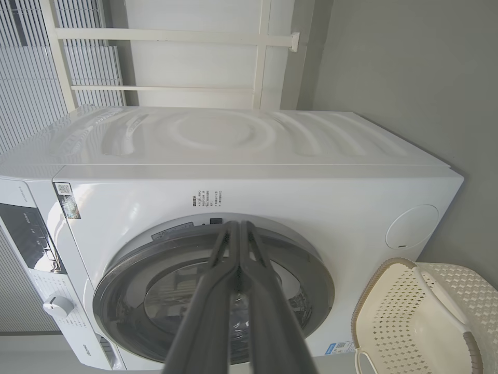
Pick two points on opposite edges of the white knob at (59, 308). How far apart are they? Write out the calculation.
Physical span ≈ 5.4 cm
Opposite edges: (48, 298), (67, 315)
Span in pixels = √((67 - 48)² + (315 - 298)²) = 25 px
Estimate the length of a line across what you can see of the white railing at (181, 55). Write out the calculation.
Physical span ≈ 89.0 cm
Opposite edges: (52, 55), (265, 55)
Span in pixels = 265 - 52 = 213 px
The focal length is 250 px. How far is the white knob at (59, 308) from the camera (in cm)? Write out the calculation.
Depth = focal length × physical span / span in pixels = 250 × 5.4 / 25 = 54.0 cm
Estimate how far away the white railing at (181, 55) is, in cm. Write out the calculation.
Depth = focal length × physical span / span in pixels = 250 × 89.0 / 213 = 104.5 cm
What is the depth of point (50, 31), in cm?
96.5
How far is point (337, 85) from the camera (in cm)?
92.0
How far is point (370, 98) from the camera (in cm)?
74.7
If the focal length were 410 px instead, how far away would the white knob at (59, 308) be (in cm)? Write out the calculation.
Depth = focal length × physical span / span in pixels = 410 × 5.4 / 25 = 88.6 cm
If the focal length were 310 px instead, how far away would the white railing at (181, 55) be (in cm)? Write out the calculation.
Depth = focal length × physical span / span in pixels = 310 × 89.0 / 213 = 129.5 cm
